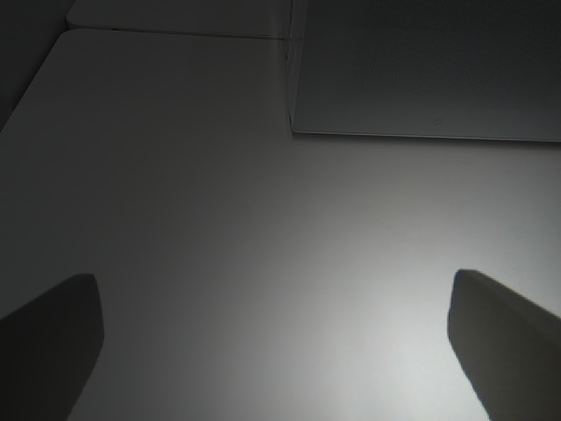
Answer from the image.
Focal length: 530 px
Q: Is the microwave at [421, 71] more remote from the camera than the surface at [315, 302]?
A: Yes.
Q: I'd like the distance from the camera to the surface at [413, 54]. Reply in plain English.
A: Close to 0.443 metres.
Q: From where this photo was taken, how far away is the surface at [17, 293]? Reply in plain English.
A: The camera is 0.372 metres from the surface at [17, 293].
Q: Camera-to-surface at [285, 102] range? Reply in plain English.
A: 0.580 metres or so.
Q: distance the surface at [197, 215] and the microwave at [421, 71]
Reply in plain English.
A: Somewhere around 0.226 metres.
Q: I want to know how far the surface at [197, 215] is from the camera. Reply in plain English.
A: Around 0.440 metres.
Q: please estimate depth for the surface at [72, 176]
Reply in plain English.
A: 0.460 metres.
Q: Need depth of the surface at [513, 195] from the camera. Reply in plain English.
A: 0.482 metres or so.
